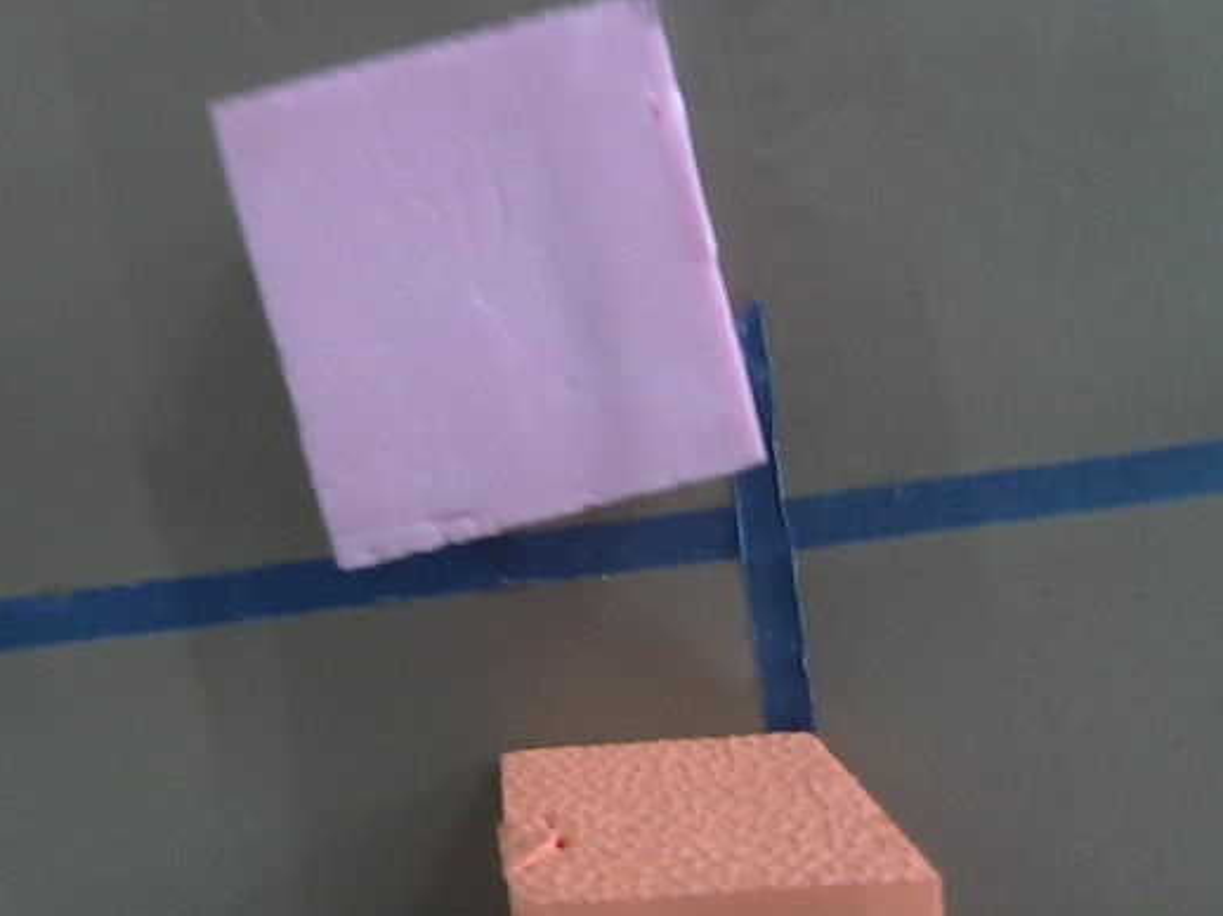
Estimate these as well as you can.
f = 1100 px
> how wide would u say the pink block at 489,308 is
Approx. 2.4 inches
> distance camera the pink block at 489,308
Approx. 5.8 inches
